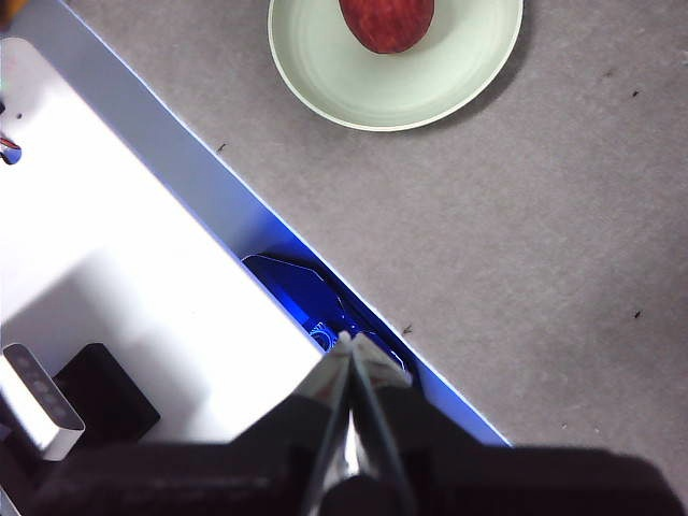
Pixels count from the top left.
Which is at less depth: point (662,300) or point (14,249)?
point (662,300)
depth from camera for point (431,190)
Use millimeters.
385 millimeters
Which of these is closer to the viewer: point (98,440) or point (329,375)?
point (329,375)
